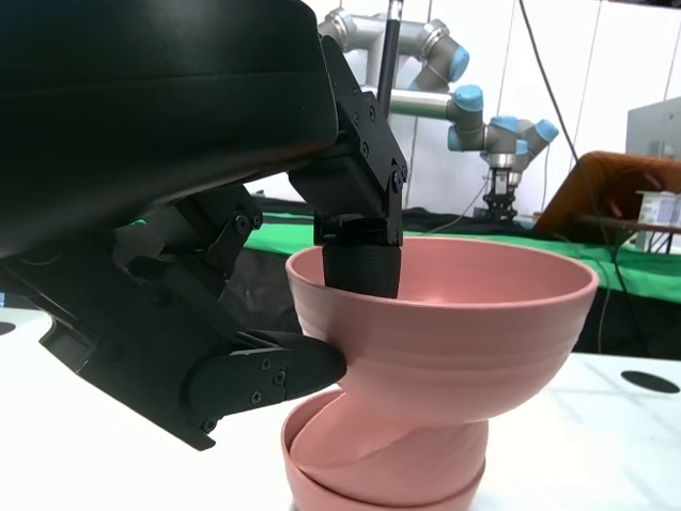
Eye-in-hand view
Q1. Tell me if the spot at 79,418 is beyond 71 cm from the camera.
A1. No.

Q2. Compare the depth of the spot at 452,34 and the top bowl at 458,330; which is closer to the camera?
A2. The top bowl at 458,330.

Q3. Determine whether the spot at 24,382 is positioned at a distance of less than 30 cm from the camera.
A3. No.

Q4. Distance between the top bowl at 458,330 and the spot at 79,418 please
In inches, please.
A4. 13.5 in.

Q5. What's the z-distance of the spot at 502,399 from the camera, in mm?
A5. 136 mm.

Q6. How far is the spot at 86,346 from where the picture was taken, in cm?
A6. 8.0 cm.

